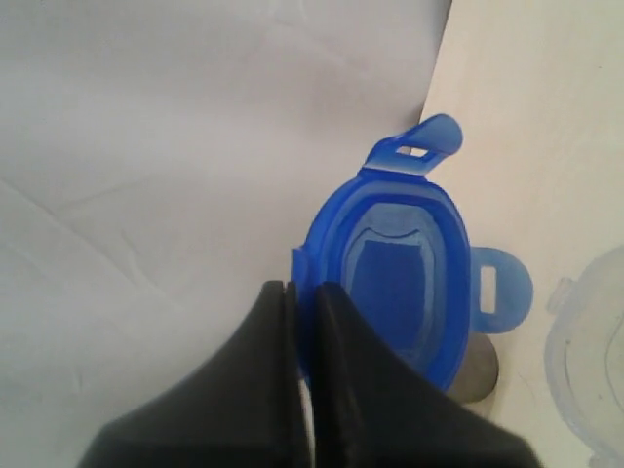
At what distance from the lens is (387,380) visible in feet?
0.239

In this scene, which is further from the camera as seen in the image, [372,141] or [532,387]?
[372,141]

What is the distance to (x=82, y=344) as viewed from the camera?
1.167 feet

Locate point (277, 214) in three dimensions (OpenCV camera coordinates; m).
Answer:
(-0.029, 0.003, 0.425)

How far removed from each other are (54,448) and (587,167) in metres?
0.433

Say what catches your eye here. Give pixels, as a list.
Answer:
- blue lid (392, 281)

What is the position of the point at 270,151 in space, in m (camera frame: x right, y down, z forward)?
(-0.034, -0.052, 0.414)

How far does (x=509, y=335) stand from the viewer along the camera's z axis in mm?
365

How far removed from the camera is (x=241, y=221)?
1.341ft

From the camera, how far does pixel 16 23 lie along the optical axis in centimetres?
31.2

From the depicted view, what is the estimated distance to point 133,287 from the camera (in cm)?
37.0

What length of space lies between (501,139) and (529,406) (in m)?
0.206

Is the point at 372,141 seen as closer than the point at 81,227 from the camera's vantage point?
No

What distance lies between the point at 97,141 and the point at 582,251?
348 millimetres

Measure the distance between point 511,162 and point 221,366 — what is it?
0.366 m

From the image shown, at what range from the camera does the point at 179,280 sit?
0.387 metres

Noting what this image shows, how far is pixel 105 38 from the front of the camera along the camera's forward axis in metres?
0.339
